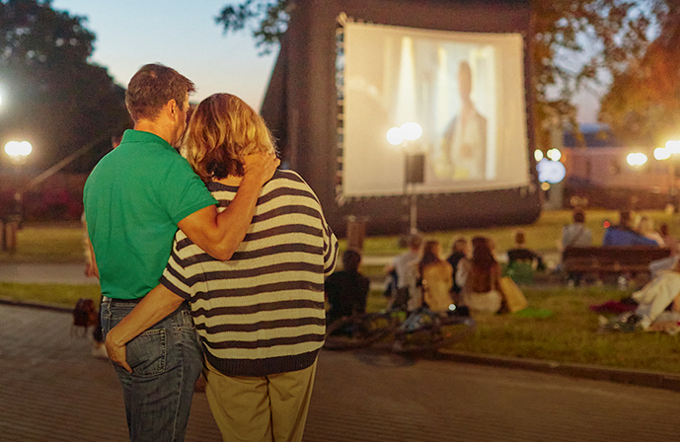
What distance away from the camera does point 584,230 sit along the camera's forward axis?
15.0 m

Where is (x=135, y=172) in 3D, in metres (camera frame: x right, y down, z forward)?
(-0.67, -0.16, 2.52)

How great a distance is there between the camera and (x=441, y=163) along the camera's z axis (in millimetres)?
22442

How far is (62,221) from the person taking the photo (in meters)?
39.2

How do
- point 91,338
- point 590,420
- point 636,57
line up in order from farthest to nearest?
1. point 636,57
2. point 91,338
3. point 590,420

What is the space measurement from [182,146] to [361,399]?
4.39 meters

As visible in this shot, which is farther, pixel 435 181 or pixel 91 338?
pixel 435 181

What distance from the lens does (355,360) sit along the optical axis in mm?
8173

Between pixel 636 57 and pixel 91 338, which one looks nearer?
pixel 91 338

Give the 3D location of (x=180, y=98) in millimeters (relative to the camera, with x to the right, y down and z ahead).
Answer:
(-552, -424, 2656)

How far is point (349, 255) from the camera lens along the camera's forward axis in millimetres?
8929

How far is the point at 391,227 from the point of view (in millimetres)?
21888

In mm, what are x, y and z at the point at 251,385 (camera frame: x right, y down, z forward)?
(-296, 547, 2577)

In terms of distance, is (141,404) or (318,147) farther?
(318,147)

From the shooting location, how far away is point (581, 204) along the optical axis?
2083 inches

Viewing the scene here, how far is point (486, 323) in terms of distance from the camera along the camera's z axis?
33.0 ft

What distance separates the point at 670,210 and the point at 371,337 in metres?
41.0

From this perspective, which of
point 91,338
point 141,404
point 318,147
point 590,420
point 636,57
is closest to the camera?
point 141,404

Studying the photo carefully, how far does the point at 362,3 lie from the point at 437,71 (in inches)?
116

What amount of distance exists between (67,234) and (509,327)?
23618 mm

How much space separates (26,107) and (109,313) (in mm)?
50267

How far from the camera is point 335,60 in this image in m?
20.5

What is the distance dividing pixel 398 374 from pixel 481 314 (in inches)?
134
